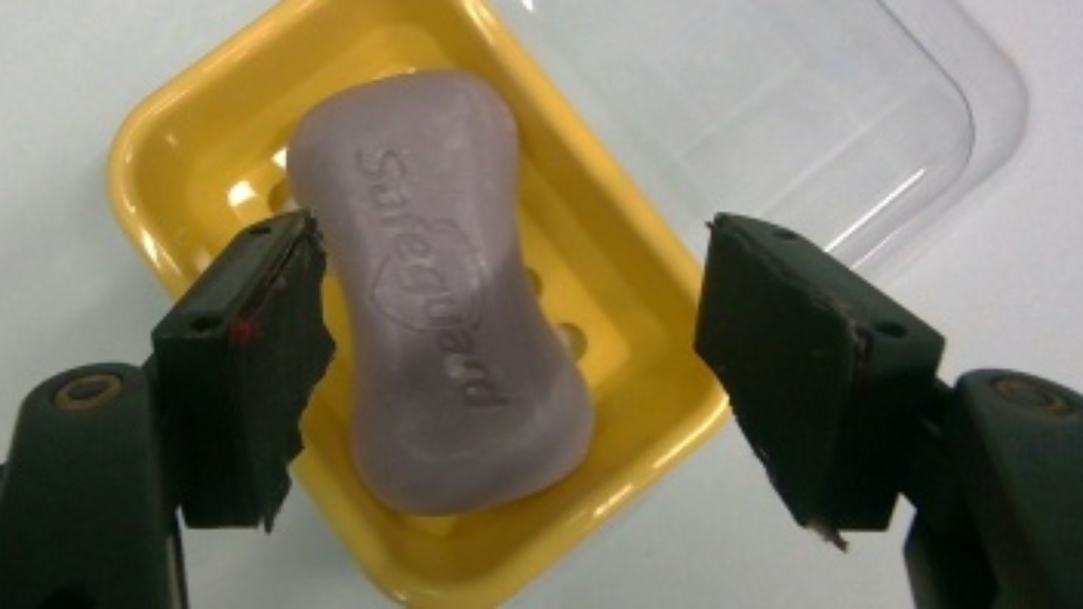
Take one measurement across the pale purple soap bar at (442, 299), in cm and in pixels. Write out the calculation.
Physical size ≈ 8.3 cm
Opposite edges: (392, 77), (489, 506)
Size in pixels = √((489 − 392)² + (506 − 77)²) = 440 px
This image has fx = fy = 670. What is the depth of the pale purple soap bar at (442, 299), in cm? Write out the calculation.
Depth = focal length × physical size ÷ size in pixels = 670 × 8.3 ÷ 440 = 12.6 cm
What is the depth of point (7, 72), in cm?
18.1
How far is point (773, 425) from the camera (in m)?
0.08
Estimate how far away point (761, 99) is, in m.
0.18
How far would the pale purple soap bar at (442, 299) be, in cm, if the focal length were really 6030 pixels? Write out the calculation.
Depth = focal length × physical size ÷ size in pixels = 6030 × 8.3 ÷ 440 = 113.7 cm
